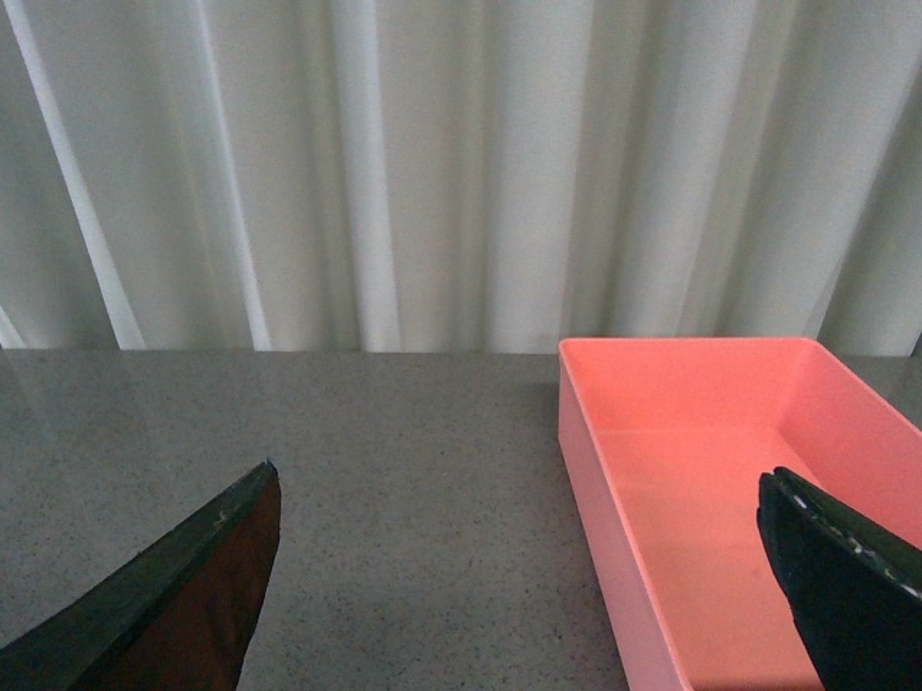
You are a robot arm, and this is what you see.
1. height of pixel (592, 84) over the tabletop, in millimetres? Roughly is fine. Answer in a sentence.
It's 295 mm up.
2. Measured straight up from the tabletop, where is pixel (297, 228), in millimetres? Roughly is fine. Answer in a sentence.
It's 146 mm up.
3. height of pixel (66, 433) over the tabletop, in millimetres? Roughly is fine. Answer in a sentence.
It's 0 mm up.
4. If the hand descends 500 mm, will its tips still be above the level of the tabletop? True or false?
False
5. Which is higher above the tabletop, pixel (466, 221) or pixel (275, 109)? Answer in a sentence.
It's pixel (275, 109).
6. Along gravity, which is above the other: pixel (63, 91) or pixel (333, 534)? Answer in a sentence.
It's pixel (63, 91).
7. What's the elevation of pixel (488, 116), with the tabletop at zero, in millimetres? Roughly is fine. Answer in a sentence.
It's 261 mm up.
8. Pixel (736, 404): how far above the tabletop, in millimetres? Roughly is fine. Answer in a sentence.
Its height is 25 mm.
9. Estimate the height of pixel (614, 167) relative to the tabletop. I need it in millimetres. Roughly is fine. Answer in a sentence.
Its height is 207 mm.
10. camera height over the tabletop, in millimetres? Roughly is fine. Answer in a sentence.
It's 356 mm up.
